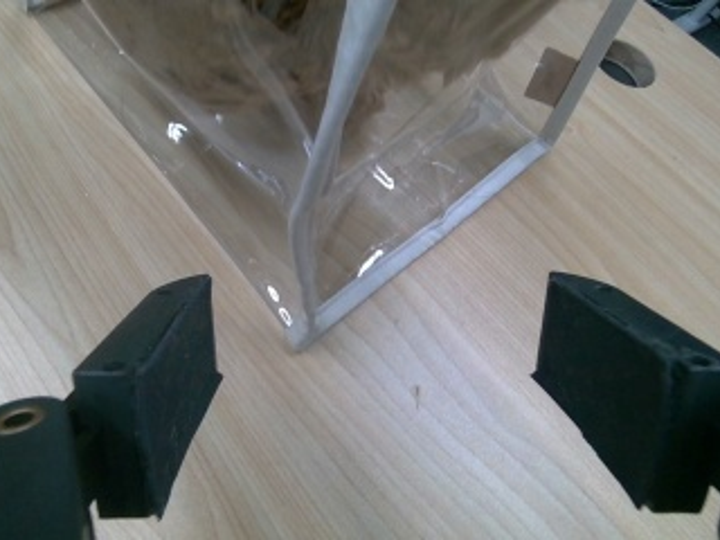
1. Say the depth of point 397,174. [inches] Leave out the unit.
10.3
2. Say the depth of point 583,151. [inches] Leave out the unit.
12.1
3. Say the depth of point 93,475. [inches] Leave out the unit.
2.5
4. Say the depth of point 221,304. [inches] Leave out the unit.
8.4
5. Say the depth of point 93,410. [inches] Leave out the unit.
2.5
